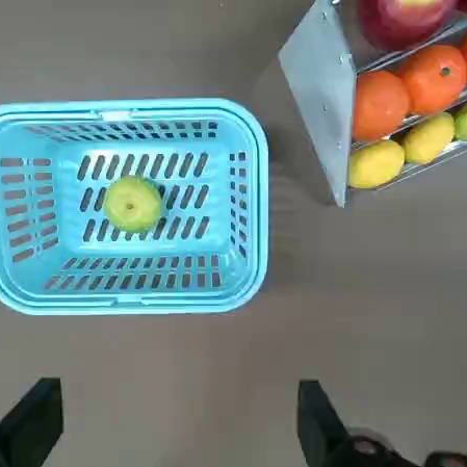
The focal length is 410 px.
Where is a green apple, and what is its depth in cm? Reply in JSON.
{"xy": [133, 202], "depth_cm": 55.0}
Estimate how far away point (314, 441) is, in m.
0.117
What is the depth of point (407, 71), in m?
0.441
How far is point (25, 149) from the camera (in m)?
0.500
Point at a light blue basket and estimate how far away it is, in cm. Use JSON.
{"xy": [43, 161], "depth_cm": 55.8}
